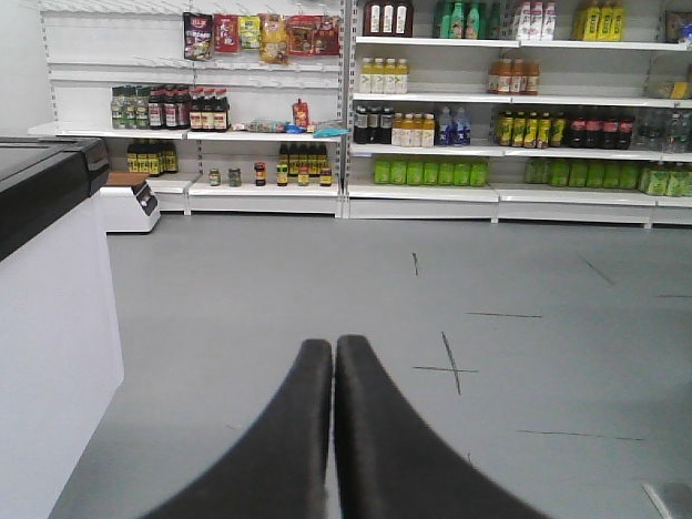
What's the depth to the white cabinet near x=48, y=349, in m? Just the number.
0.80

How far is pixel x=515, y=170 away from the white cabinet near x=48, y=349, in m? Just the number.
3.16

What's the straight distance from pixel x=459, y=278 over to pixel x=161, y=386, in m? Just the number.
1.35

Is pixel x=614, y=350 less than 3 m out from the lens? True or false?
True.

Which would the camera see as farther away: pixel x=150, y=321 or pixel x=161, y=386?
pixel x=150, y=321

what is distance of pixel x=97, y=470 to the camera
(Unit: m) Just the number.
1.39

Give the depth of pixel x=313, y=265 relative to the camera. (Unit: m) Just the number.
2.65

